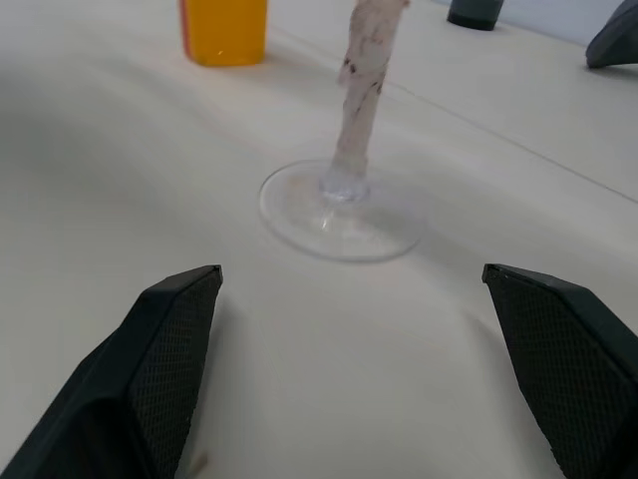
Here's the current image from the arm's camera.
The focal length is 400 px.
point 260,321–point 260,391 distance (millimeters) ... 20
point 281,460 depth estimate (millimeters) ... 83
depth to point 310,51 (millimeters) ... 310
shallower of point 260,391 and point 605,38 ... point 260,391
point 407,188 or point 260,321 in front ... point 260,321
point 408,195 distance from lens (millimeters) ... 164
